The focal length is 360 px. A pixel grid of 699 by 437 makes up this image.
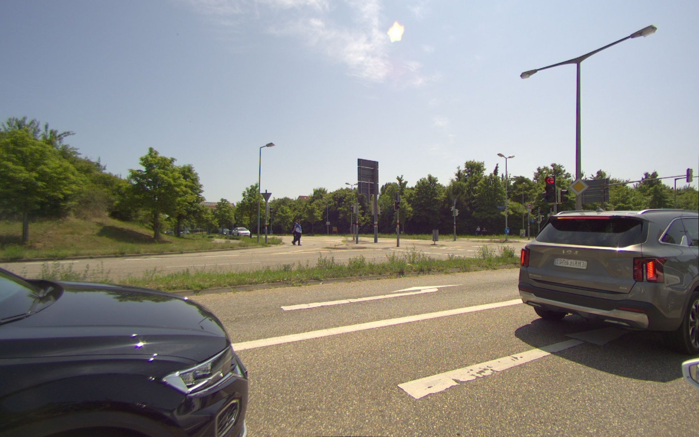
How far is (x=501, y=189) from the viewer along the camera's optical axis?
5785cm

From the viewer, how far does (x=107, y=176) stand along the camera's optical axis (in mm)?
32537

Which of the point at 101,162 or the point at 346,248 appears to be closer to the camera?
the point at 346,248

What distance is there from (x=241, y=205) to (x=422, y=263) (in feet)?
112

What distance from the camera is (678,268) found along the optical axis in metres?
4.15

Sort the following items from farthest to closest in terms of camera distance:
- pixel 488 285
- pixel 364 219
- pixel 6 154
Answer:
1. pixel 364 219
2. pixel 6 154
3. pixel 488 285

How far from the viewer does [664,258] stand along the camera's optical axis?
13.5ft

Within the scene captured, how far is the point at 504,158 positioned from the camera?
32195 mm

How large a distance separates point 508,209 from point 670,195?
142 ft

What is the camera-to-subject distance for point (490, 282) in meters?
8.85

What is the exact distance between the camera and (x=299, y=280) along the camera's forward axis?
27.9 ft

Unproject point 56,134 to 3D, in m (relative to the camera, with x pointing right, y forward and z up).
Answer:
(-26.80, 32.52, 7.59)

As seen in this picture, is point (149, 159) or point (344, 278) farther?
point (149, 159)

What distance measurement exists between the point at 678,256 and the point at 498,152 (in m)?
29.8

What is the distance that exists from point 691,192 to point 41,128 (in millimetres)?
108787

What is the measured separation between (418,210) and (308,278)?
5335 cm

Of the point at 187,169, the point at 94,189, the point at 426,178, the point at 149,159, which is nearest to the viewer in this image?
the point at 149,159

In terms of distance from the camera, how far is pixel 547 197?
1548cm

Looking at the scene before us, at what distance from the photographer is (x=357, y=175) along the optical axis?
29.6 metres

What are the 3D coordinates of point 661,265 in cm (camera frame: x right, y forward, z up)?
(344, 399, -48)

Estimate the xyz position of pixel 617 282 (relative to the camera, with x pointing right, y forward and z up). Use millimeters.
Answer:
(3069, 4143, -678)

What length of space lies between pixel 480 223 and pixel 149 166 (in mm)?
48363

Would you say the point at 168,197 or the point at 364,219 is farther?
the point at 364,219
